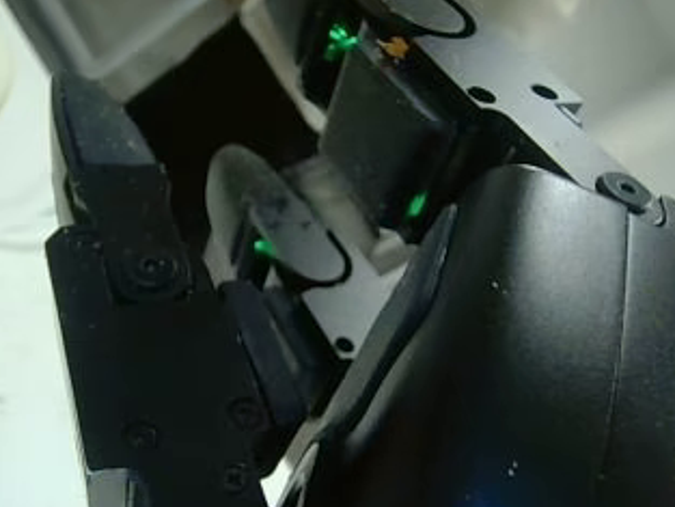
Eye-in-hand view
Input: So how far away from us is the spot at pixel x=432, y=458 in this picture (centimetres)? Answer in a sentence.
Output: Along the camera's viewing axis, the spot at pixel x=432, y=458 is 6.0 cm out.
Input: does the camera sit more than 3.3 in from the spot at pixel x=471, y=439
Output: nope
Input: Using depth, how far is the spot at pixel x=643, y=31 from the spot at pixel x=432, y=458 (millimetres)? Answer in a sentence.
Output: In the real scene, the spot at pixel x=643, y=31 and the spot at pixel x=432, y=458 are separated by 3326 mm, point to point.
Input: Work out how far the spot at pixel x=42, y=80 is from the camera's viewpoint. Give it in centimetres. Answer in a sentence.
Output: From where the picture was taken, the spot at pixel x=42, y=80 is about 53.7 cm away.
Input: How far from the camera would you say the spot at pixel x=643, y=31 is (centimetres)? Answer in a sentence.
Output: The spot at pixel x=643, y=31 appears at a camera distance of 297.2 cm.
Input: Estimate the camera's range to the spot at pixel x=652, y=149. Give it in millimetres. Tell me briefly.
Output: The depth of the spot at pixel x=652, y=149 is 3015 mm.
